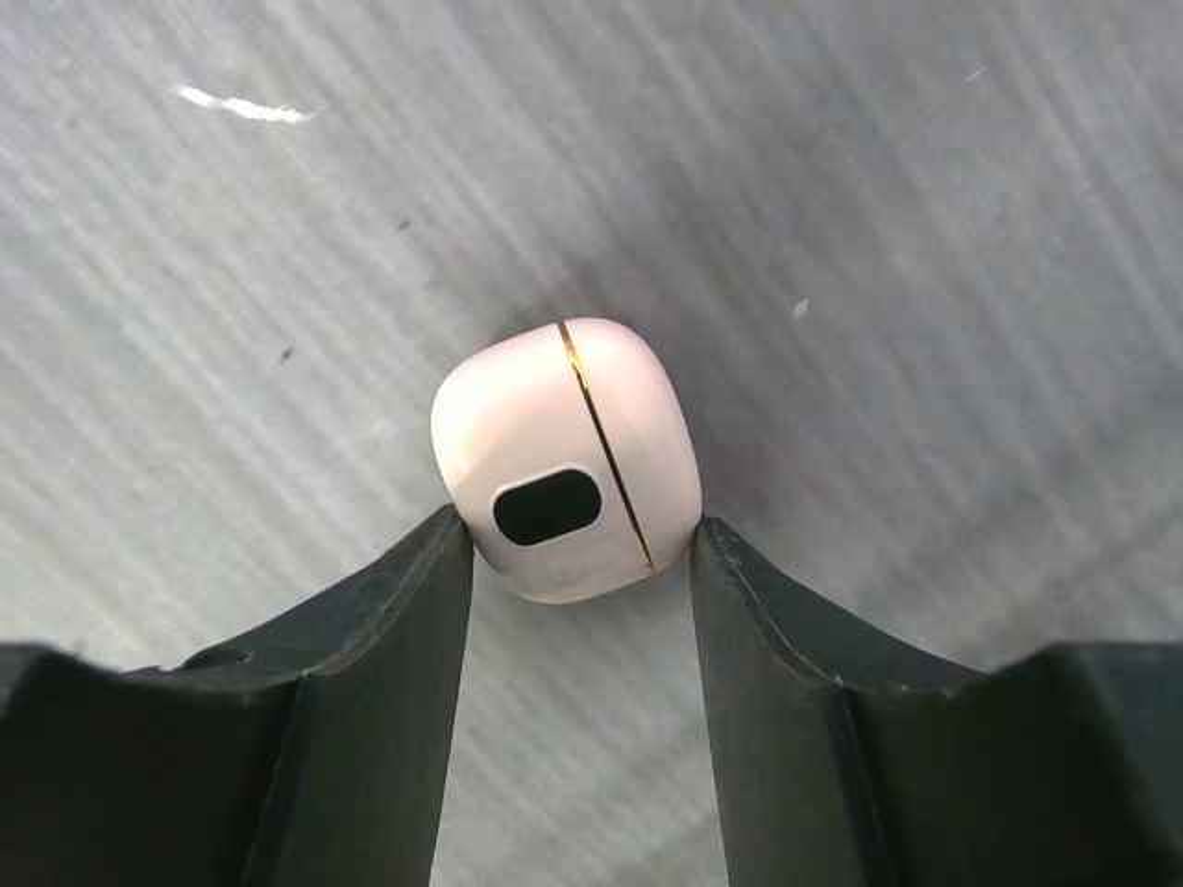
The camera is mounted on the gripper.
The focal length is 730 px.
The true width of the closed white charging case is 0.043 meters.
